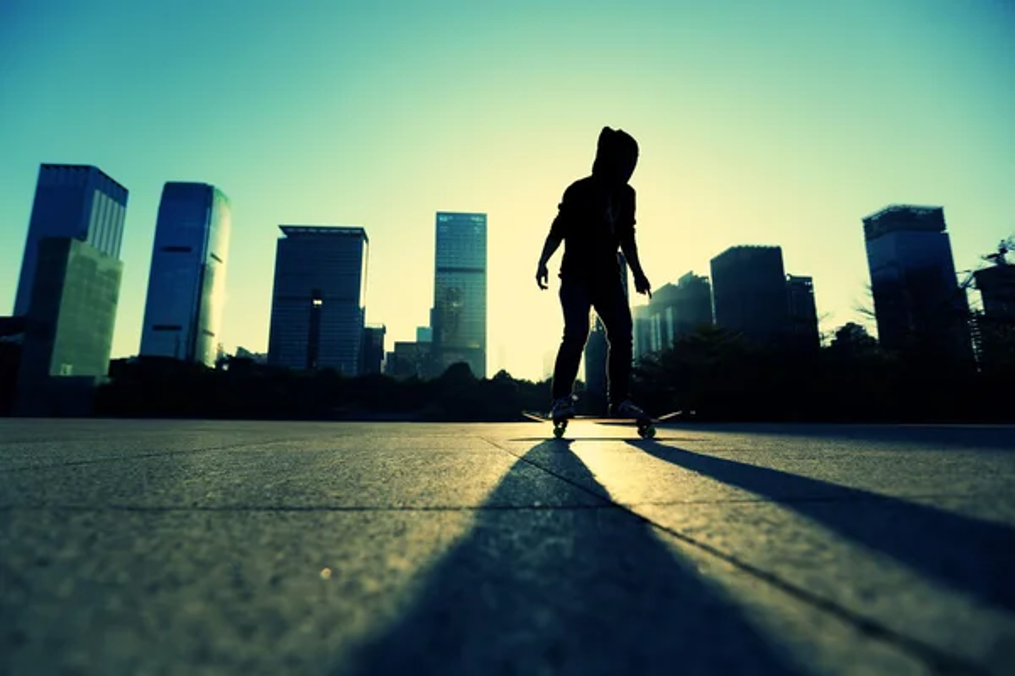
The width across the hooded figure works out to 0.6 metres.
The bigger of the two, the hooded figure or the skateboard, is the hooded figure.
Judging by eye, the hooded figure is 3.3 metres from the camera.
A ruler laid along the hoodie would read about 0.8 metres.
